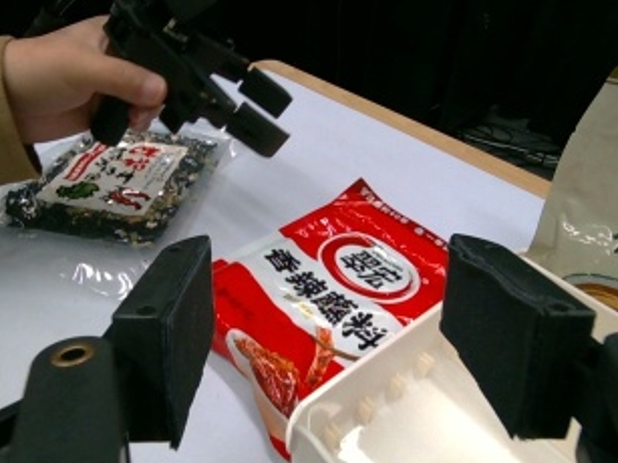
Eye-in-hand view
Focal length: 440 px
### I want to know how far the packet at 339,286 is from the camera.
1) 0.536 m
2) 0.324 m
2

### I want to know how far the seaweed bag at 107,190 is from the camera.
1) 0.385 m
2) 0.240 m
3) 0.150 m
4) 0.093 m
1

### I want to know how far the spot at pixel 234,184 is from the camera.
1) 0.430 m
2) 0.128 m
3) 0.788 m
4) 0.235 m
1

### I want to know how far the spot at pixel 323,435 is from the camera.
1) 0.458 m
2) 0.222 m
2

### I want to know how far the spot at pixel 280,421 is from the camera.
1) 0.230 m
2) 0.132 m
1

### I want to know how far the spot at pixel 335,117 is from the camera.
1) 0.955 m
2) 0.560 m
2

